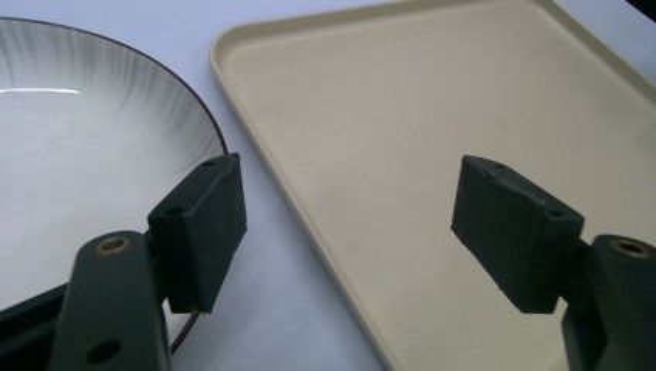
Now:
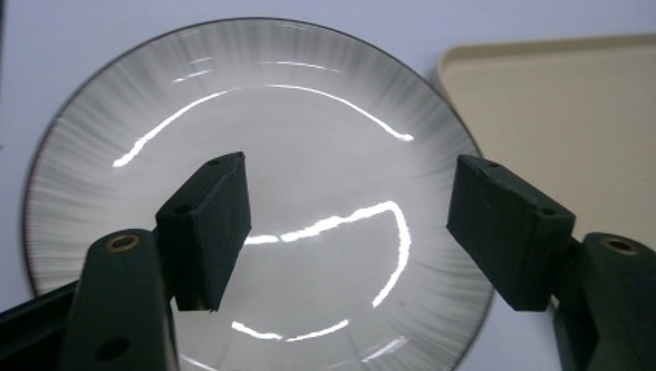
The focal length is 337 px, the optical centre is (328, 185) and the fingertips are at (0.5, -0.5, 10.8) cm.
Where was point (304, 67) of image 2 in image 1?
[25, 67]
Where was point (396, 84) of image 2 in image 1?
[139, 74]
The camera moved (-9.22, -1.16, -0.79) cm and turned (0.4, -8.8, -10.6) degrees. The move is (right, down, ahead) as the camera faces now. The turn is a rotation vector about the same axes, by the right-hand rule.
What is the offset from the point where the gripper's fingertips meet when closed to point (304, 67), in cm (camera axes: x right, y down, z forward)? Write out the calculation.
Same point in image 1: (25, 67)
Lens distortion: small
With the camera's turn undone = (25, 67) rotated by (-0.4, 8.8, 10.6) degrees = (131, 39)
Disparity in x = 131 - 304 = -173 px
Pixels from centre = 131 - 328 = -197 px
Depth = (focal length * move right - pixels from centre * move ahead) / disparity = (337 * (-9.22) - (-197) * (-0.79)) / (-173) = (-3107.14 - 155.63) / (-173) = -3262.77 / (-173) = 18.9 cm
Right of the camera = (x - centre x) * depth / focal length = (304 - 328) * 18.9 / 337 = -1.3 cm
Down from the camera = (y - centre y) * depth / focal length = (67 - 185) * 18.9 / 337 = -6.6 cm
From the fingertips = (right, down, depth) - fingertips = (-1.3, -6.6, 18.9) - (0.5, -0.5, 10.8) = (-1.8, -6.1, 8.1) cm
Would the fingertips close on that exact spot? no
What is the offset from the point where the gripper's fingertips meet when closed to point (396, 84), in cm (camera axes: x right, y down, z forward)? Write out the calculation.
Same point in image 1: (139, 74)
Lens distortion: small
With the camera's turn undone = (139, 74) rotated by (-0.4, 8.8, 10.6) degrees = (223, 58)
Disparity in x = 223 - 396 = -173 px
Pixels from centre = 223 - 328 = -105 px
Depth = (focal length * move right - pixels from centre * move ahead) / disparity = (337 * (-9.22) - (-105) * (-0.79)) / (-173) = (-3107.14 - 82.95) / (-173) = -3190.09 / (-173) = 18.4 cm
Right of the camera = (x - centre x) * depth / focal length = (396 - 328) * 18.4 / 337 = 3.7 cm
Down from the camera = (y - centre y) * depth / focal length = (84 - 185) * 18.4 / 337 = -5.5 cm
From the fingertips = (right, down, depth) - fingertips = (3.7, -5.5, 18.4) - (0.5, -0.5, 10.8) = (3.2, -5.0, 7.6) cm
Would the fingertips close on that exact spot? no
